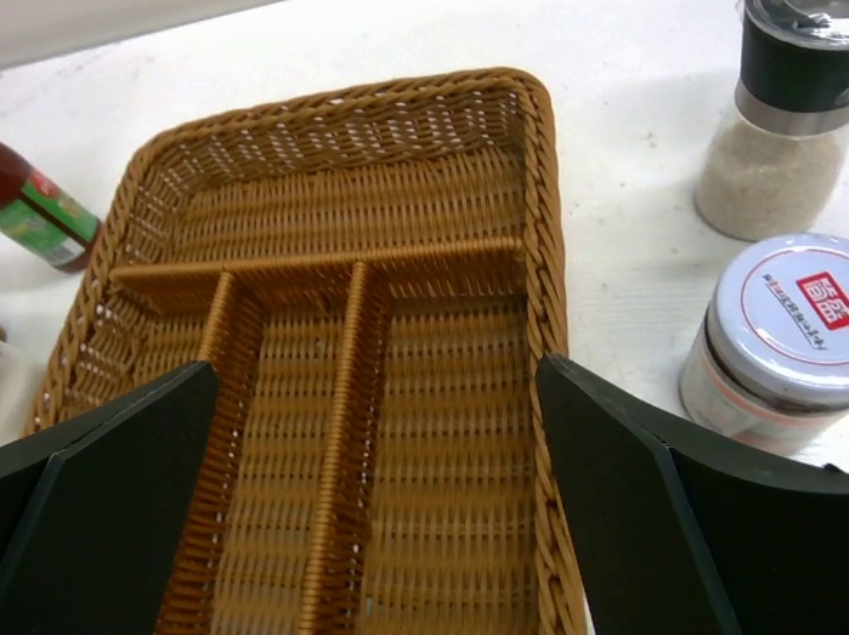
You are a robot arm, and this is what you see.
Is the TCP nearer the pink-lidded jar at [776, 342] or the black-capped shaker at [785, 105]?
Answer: pink-lidded jar
